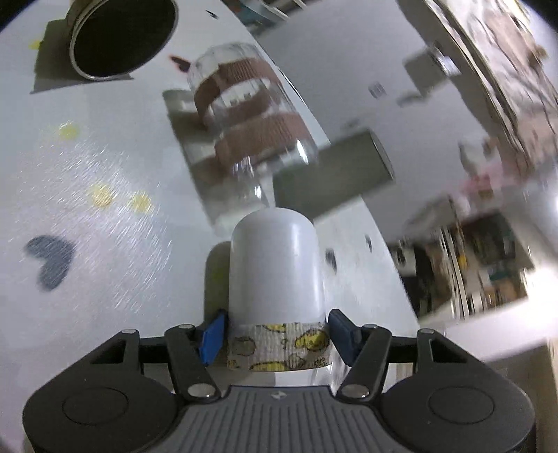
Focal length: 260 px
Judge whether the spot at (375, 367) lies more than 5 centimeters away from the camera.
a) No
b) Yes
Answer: b
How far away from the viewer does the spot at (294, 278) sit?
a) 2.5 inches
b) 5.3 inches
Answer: b
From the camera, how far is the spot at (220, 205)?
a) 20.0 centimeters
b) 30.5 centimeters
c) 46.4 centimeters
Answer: a
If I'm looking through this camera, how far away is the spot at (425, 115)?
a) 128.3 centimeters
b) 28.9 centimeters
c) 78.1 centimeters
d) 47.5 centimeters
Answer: c
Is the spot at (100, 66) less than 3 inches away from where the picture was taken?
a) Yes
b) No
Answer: b
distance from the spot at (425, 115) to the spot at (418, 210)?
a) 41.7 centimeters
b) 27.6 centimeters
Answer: a
